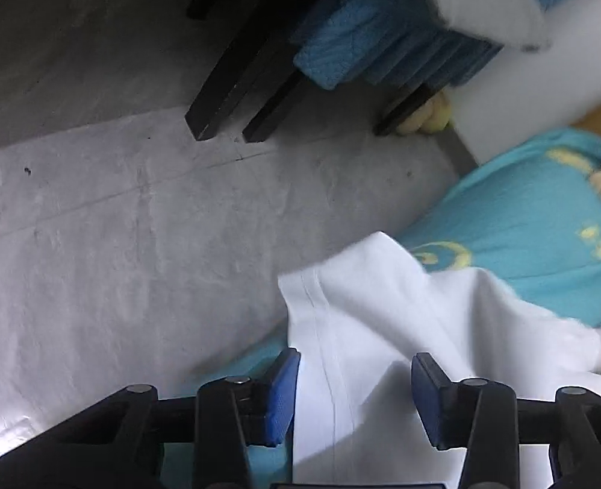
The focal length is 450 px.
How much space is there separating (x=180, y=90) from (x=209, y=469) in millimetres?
699

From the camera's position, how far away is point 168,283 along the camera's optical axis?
54.1cm

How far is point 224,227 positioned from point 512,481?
58.7 centimetres

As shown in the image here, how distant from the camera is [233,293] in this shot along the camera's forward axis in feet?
1.933

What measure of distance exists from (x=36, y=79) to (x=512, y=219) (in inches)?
24.59

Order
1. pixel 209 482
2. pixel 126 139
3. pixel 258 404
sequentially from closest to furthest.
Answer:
pixel 209 482 → pixel 258 404 → pixel 126 139

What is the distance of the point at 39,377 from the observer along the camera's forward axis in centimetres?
40.3

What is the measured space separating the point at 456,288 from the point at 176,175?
0.505 m

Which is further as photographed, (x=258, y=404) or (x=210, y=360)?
(x=210, y=360)

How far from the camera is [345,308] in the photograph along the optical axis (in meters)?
0.170

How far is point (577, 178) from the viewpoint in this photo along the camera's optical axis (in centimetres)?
40.9

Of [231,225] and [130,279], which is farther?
[231,225]

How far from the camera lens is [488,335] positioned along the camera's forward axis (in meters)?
0.172

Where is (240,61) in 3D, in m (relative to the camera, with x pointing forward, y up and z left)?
(0.556, 0.238, 0.083)

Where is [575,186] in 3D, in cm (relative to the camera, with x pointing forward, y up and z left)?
(38.7, 6.0, -27.2)

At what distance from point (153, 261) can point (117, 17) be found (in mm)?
448

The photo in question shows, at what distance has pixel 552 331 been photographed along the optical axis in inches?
6.80

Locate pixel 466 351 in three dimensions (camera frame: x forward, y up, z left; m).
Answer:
(0.171, -0.044, -0.067)

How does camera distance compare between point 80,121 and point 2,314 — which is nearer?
point 2,314

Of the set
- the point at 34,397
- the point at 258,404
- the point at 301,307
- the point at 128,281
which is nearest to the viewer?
the point at 258,404

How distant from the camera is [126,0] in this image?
0.691 metres

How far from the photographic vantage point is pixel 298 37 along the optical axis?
21.99 inches

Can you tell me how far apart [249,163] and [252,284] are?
202 millimetres
